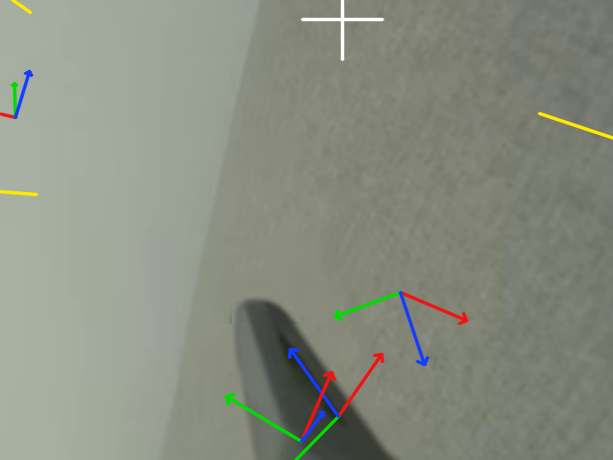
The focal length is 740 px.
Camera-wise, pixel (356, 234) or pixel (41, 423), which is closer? pixel (356, 234)
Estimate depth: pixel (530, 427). The depth is 16.8 cm.
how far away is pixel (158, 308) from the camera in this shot That's 70.9 cm.
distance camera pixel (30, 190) 60.4 cm from the camera.
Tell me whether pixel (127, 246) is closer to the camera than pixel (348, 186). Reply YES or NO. NO
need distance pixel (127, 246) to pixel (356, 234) Estimated: 46.6 cm.
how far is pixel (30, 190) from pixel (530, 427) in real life 52.3 cm or so.
